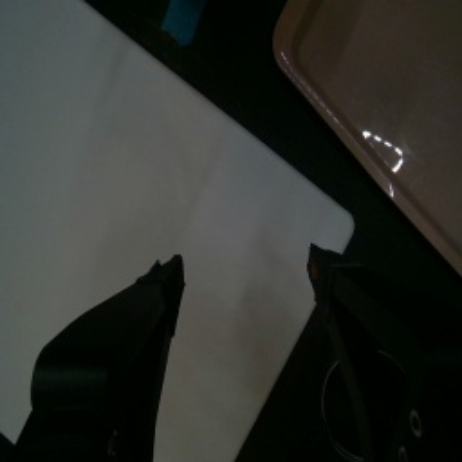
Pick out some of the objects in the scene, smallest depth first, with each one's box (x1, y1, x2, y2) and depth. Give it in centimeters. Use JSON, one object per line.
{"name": "brown plastic tray", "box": [274, 0, 462, 274], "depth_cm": 18.5}
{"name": "white cutting board", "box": [0, 0, 354, 462], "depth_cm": 21.1}

